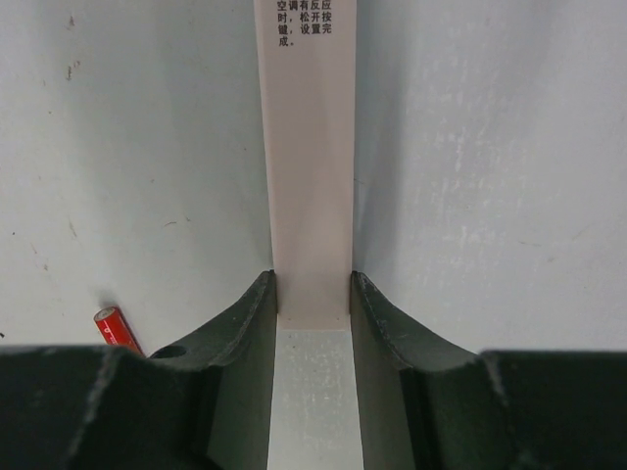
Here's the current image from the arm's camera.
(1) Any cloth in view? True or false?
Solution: false
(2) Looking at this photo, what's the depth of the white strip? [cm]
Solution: about 12.1 cm
